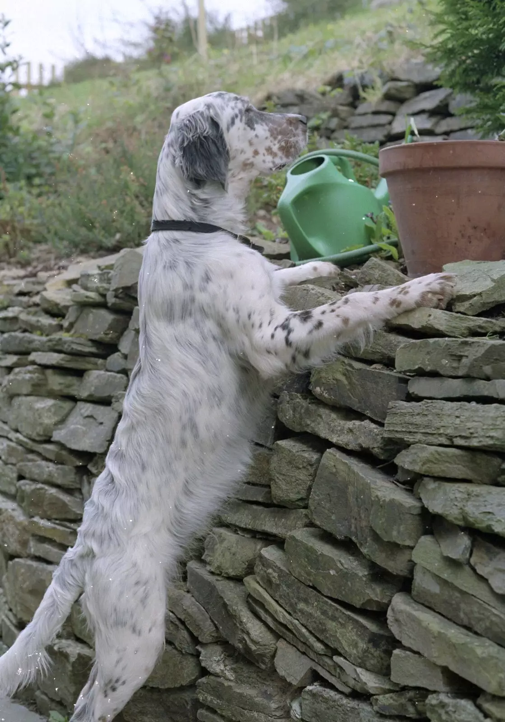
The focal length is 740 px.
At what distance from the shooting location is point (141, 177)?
6.04m

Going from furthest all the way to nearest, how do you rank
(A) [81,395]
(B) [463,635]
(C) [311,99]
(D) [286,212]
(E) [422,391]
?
(C) [311,99] > (A) [81,395] > (D) [286,212] > (E) [422,391] > (B) [463,635]

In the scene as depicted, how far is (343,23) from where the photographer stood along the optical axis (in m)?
9.13

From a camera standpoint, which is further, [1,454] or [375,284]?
[1,454]

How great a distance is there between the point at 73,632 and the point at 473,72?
11.5ft

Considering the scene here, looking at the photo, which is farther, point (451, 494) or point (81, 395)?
point (81, 395)

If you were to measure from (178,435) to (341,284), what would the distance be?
989mm

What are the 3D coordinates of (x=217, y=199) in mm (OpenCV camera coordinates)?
(-147, -685, 3113)

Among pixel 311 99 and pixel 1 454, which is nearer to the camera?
pixel 1 454

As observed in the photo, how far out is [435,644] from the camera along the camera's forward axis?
2.04m

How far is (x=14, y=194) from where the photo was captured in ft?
22.3

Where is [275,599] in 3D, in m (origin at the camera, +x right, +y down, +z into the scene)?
(0.09, 0.91, 2.79)

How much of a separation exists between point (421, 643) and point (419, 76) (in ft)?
17.4

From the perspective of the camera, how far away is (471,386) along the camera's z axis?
2197 mm

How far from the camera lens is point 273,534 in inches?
115

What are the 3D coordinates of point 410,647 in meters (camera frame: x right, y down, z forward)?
(0.46, 0.84, 2.15)

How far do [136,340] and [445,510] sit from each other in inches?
95.6

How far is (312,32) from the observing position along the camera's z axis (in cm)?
909

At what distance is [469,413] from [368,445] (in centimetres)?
44

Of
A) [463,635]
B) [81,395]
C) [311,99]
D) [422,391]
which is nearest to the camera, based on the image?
[463,635]

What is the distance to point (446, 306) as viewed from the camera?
248cm

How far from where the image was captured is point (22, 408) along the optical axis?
15.8ft

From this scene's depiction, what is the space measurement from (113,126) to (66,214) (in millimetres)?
2315
